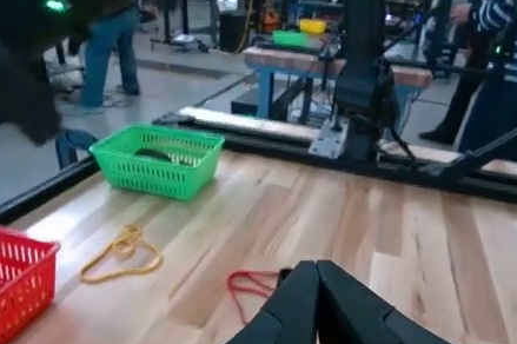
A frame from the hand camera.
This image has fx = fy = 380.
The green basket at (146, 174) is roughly 16.6 cm across.
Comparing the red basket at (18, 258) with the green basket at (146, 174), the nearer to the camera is the red basket.
